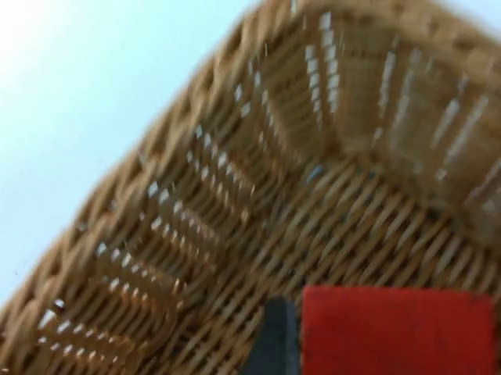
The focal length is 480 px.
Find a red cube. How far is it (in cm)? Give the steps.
Pixel: (395, 332)
Edge pixels: (302, 330), (495, 330)
Size in the image = 495 - 302 = 193 px
Physical size ≈ 4.9 cm
Distance from the camera = focal length * physical size / size in the image = 480 * 4.9 / 193 = 12.2 cm
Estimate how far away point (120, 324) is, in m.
0.170
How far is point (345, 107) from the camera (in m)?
0.178
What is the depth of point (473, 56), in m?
0.137
